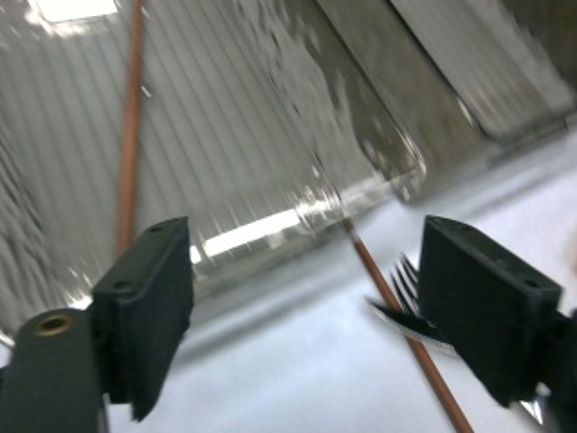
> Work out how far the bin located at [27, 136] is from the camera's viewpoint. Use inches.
8.1
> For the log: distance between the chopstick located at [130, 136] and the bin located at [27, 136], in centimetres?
5.4
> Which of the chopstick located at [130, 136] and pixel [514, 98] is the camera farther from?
pixel [514, 98]
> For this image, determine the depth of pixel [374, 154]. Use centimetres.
17.7
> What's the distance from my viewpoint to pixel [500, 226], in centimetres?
24.2
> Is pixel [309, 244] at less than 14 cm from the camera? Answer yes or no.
No
